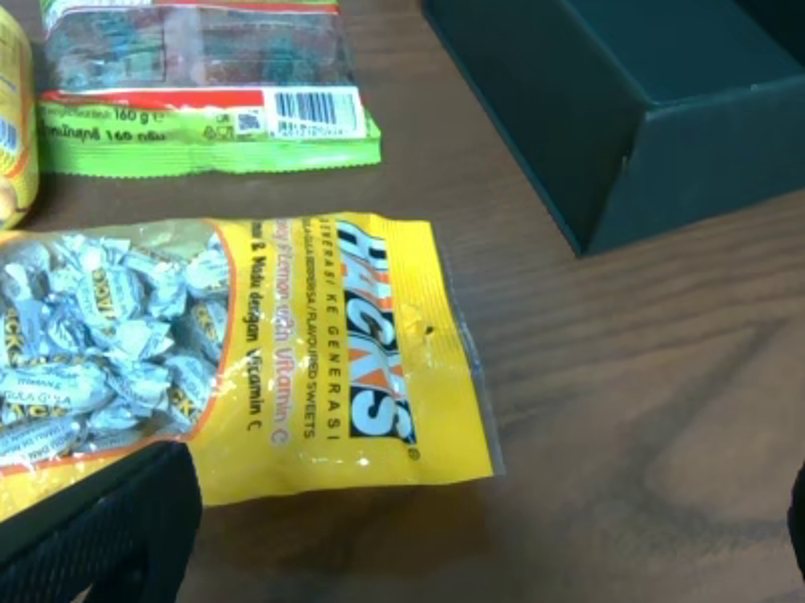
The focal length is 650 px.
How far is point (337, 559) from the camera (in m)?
0.190
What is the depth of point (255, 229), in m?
0.222
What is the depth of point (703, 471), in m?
0.224
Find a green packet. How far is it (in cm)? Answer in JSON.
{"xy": [197, 55], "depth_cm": 27.2}
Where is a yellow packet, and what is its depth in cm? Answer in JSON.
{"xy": [59, 355], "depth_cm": 18.3}
